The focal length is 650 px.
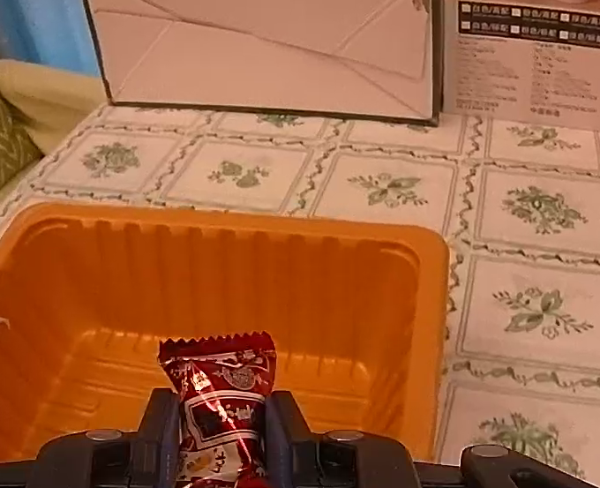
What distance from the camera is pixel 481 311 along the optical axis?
332mm

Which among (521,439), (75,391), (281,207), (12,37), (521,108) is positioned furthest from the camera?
(12,37)

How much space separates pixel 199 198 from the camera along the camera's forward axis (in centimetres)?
42.8

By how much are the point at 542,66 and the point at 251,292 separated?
0.279 metres

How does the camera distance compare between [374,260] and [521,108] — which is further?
[521,108]

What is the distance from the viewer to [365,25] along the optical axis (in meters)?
0.437

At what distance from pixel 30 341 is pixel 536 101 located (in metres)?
0.376

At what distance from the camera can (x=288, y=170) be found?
1.448 ft

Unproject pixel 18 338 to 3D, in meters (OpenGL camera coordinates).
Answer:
(-0.137, -0.047, -0.300)

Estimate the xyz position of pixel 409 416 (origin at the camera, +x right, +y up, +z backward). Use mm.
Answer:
(38, -59, -219)

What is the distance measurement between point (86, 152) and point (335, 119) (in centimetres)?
19.2

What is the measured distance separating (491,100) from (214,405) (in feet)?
1.294

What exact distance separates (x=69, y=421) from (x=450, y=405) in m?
0.182

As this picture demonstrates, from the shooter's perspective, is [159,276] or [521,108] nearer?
[159,276]

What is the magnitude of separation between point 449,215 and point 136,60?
27.8 cm

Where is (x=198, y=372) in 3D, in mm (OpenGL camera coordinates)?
(-22, -29, -144)

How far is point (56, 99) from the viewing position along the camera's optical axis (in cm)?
103.0

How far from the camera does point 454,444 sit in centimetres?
27.9

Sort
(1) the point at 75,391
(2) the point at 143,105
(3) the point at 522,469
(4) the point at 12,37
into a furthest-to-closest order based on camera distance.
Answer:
(4) the point at 12,37
(2) the point at 143,105
(1) the point at 75,391
(3) the point at 522,469

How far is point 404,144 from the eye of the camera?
0.457m

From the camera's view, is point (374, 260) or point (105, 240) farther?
point (105, 240)

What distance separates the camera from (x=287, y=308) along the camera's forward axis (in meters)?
0.313

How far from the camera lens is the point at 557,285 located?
34.0cm
